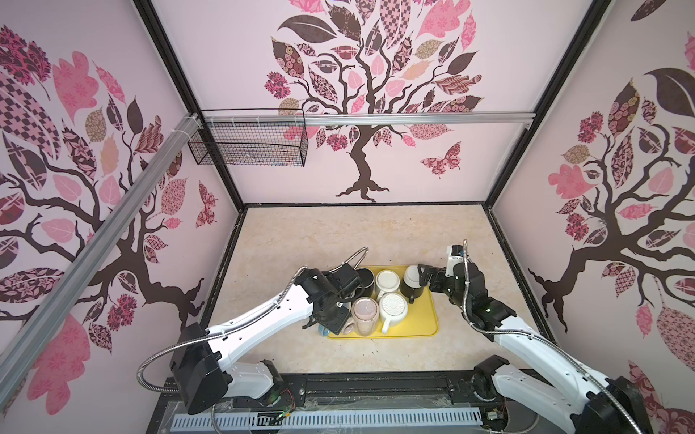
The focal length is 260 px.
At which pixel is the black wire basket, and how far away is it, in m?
(223, 136), 0.966 m
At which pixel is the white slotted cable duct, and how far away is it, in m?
(445, 415), 0.719 m
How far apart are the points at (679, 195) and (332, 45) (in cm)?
91.6
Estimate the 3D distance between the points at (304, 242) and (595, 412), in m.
0.935
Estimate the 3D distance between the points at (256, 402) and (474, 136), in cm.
116.4
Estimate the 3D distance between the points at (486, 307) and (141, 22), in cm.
114.2
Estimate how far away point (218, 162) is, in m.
1.041
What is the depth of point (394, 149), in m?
1.083
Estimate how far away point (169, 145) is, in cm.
77.1
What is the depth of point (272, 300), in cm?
48.7
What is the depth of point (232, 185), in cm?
115.1
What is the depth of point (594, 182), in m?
0.735
